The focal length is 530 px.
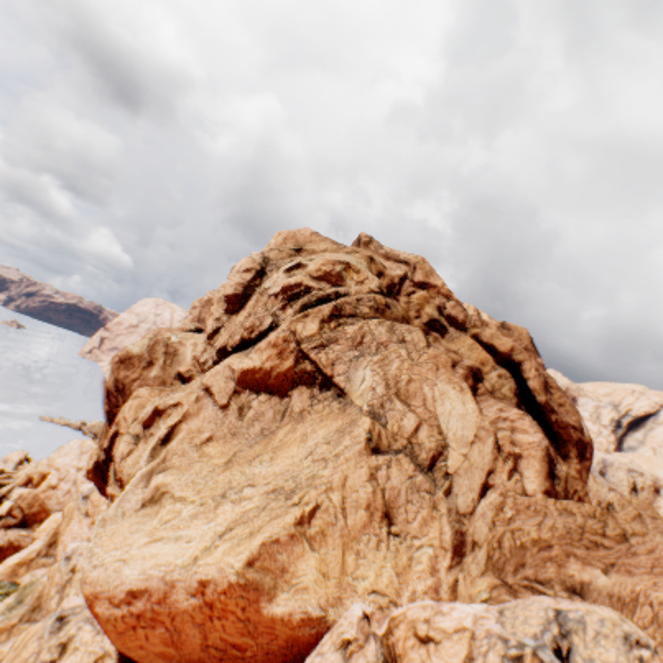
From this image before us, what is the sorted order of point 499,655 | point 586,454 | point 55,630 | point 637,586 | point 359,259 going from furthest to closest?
point 586,454
point 359,259
point 55,630
point 637,586
point 499,655

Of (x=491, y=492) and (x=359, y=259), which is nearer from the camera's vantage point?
(x=491, y=492)

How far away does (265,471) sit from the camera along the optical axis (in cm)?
2789

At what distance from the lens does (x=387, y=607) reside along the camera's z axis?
979 inches

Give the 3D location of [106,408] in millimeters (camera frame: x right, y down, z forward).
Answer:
(-20772, 6960, 50234)

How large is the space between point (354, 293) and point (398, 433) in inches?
386

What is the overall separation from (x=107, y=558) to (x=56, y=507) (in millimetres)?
40168

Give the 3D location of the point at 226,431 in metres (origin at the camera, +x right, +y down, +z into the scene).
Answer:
(-5.80, 5.45, 30.18)

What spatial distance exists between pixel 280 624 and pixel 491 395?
20.0 m

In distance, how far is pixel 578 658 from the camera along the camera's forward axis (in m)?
20.1

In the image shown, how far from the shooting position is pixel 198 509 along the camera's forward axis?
86.7ft

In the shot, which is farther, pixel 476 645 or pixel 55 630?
pixel 55 630

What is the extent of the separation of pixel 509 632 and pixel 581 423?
93.0ft

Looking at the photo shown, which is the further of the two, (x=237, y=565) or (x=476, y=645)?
(x=237, y=565)

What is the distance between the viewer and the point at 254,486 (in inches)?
1076

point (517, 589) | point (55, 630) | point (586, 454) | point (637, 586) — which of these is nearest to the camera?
point (637, 586)

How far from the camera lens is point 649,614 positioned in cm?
2173

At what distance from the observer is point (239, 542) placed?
24.6 metres

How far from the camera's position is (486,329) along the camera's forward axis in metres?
39.9

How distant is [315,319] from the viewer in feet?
106

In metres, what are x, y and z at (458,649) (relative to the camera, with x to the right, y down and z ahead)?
(4.63, 11.41, 20.64)

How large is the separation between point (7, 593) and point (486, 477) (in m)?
41.7

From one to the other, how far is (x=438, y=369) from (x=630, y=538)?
41.9ft
